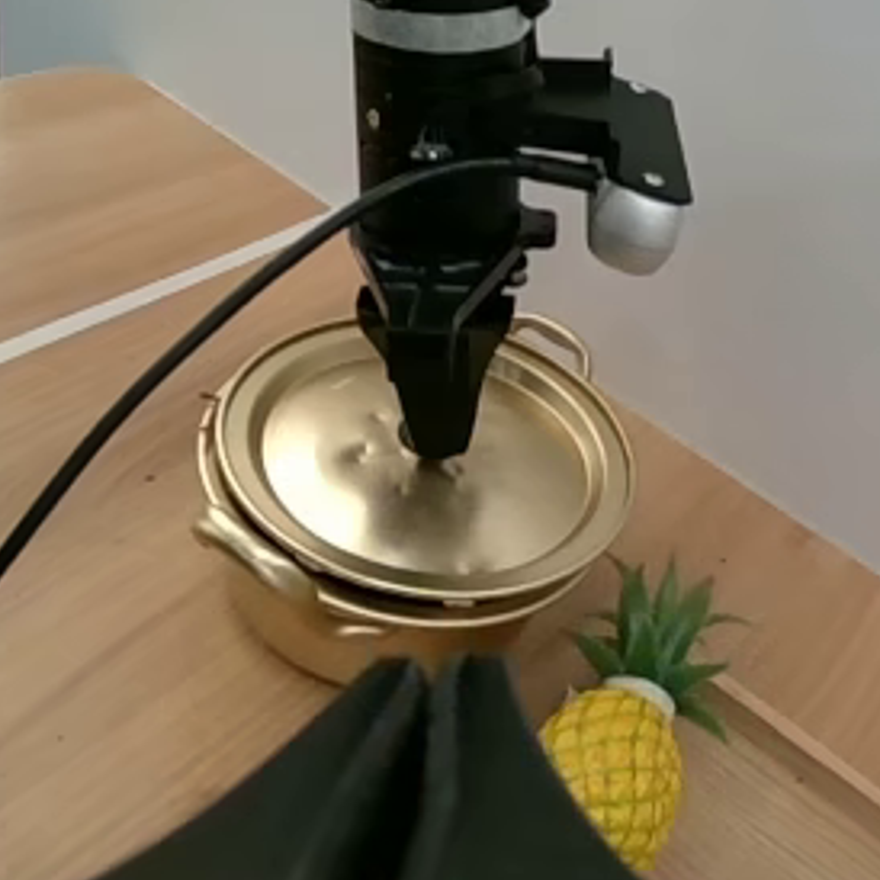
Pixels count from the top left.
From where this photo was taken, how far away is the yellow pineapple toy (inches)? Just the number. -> 16.7
